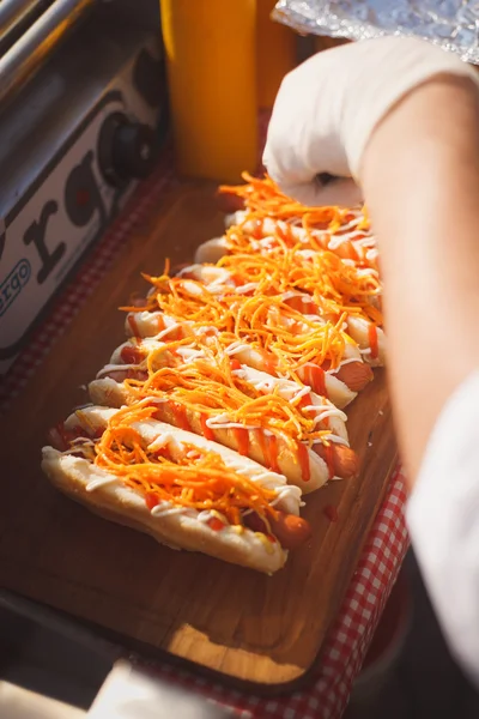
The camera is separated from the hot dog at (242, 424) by 71.9 cm.
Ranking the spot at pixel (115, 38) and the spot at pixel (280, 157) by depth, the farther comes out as the spot at pixel (115, 38).
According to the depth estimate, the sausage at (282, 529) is 68.5 cm from the camera.
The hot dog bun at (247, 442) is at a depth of 71.9 cm.
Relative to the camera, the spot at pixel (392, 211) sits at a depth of 54.2 cm.
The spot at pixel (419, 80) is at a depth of 56.5 cm.
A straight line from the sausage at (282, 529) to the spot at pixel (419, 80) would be 25.8 cm long.
